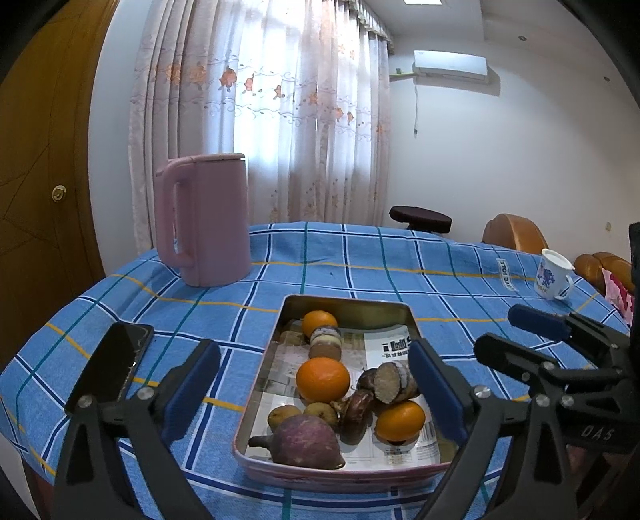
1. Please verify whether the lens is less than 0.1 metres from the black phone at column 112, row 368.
No.
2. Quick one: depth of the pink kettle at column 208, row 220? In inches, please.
Approximately 13.5 inches.
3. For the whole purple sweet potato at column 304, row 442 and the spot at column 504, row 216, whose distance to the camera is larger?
The spot at column 504, row 216.
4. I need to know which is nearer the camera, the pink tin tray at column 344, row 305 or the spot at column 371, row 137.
The pink tin tray at column 344, row 305.
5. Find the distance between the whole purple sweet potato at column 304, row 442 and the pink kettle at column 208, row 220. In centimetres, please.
Approximately 32.6 centimetres.
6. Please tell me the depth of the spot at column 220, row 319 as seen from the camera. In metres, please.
Approximately 0.298 metres.
